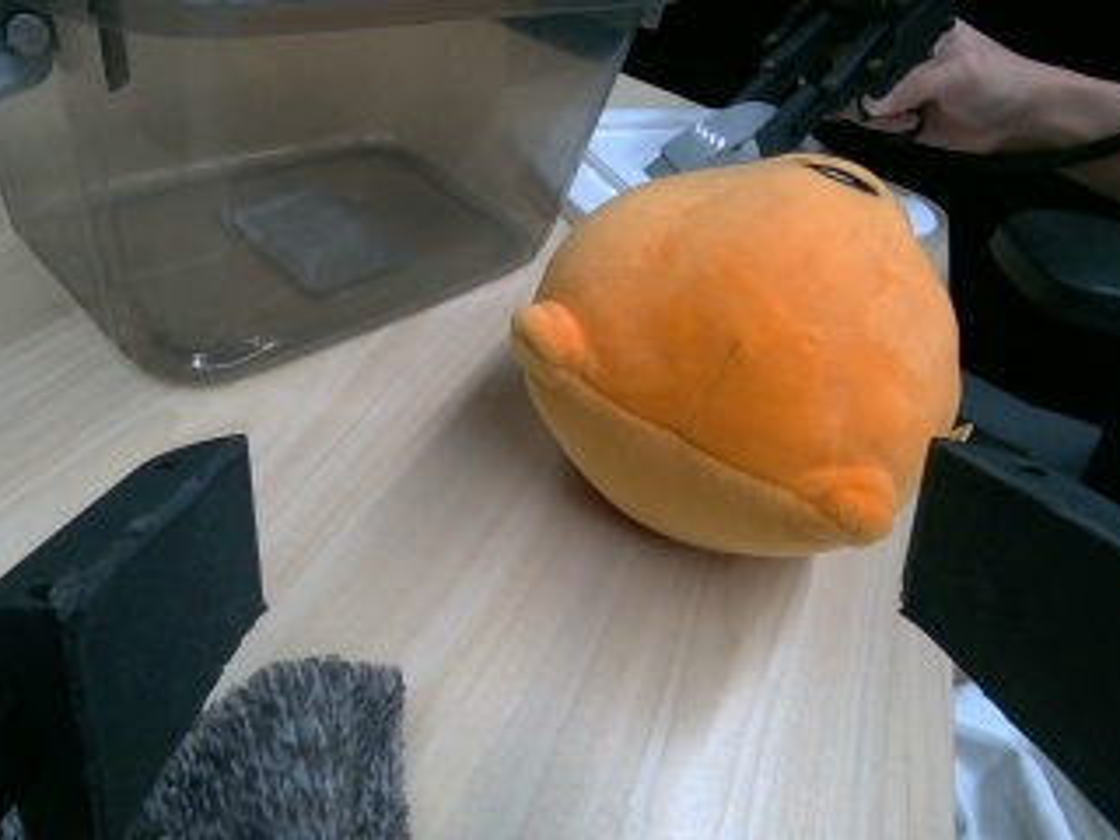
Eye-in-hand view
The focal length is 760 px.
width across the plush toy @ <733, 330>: 11.9 centimetres
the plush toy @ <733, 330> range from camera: 18.9 centimetres
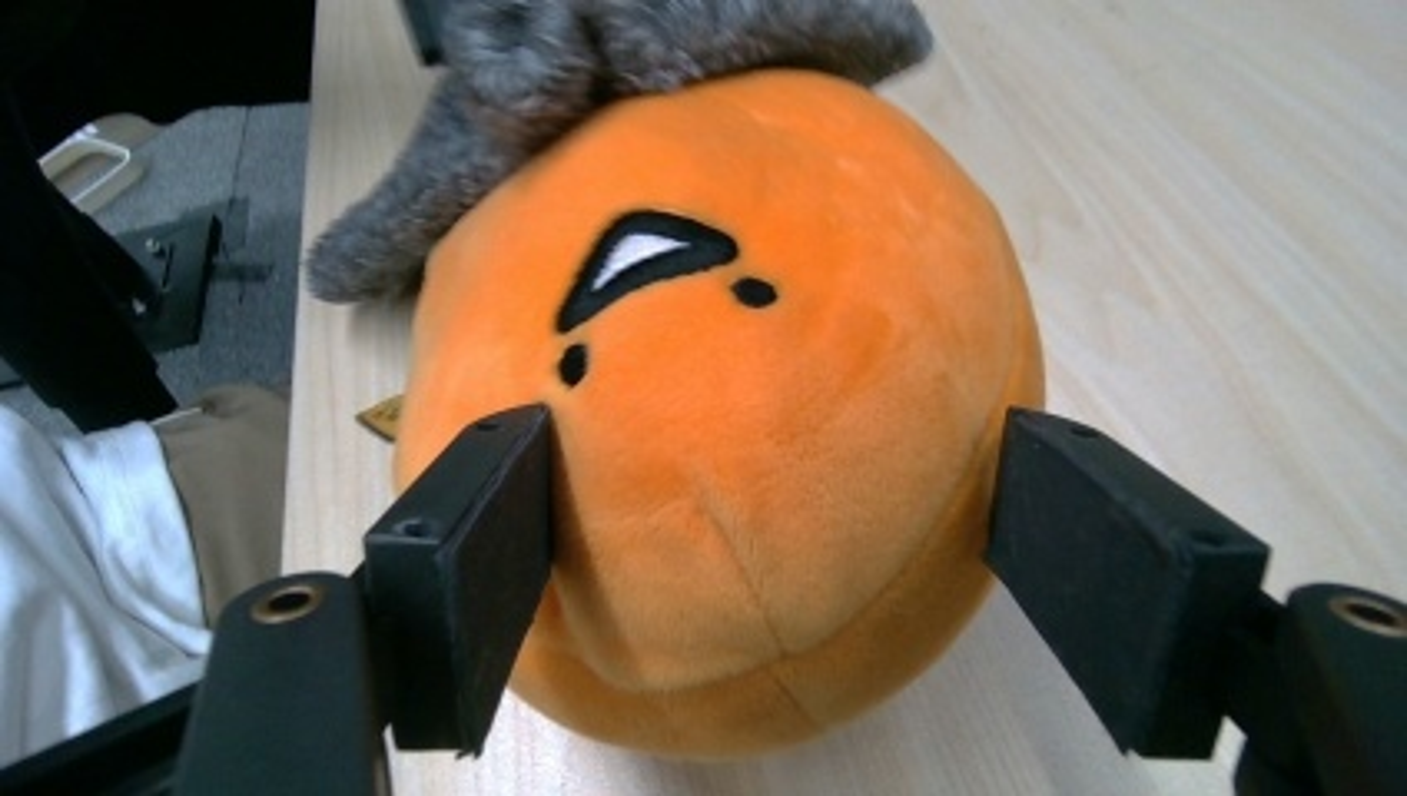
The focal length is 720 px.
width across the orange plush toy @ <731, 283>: 7.4 centimetres
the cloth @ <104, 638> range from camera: 23.1 centimetres
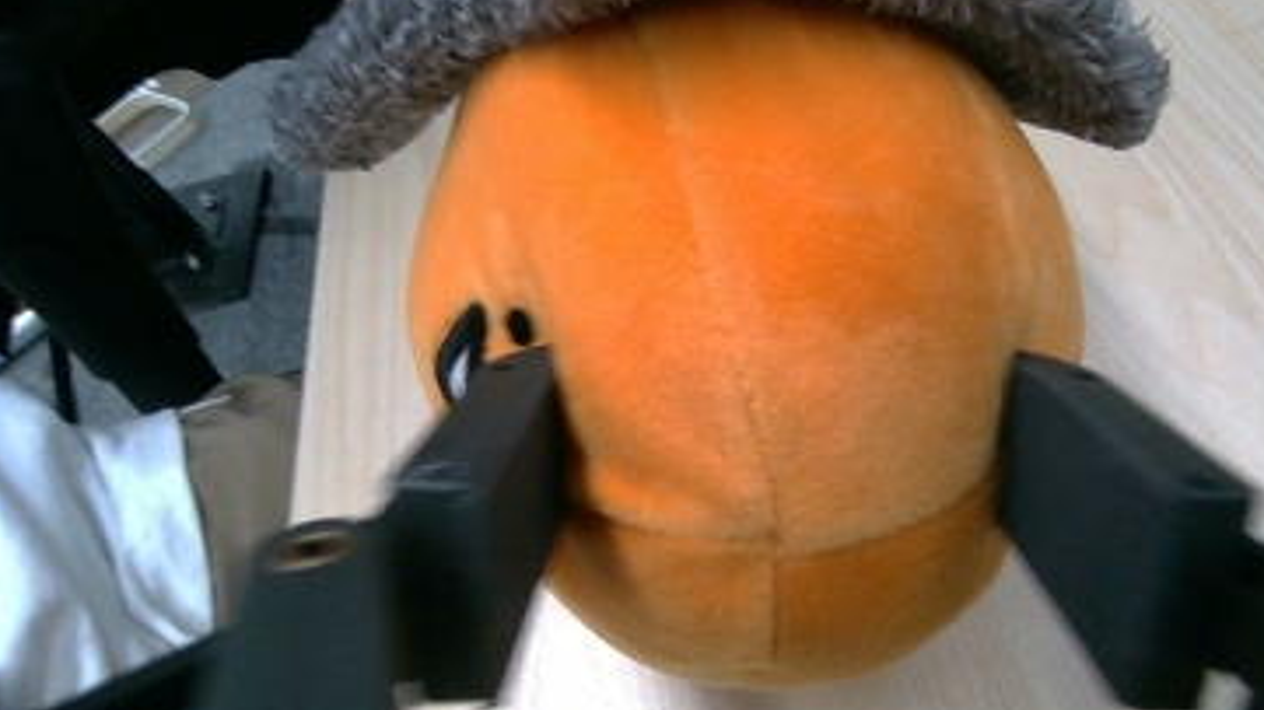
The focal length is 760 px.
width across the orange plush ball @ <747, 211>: 7.6 centimetres
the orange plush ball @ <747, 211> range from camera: 7.9 centimetres
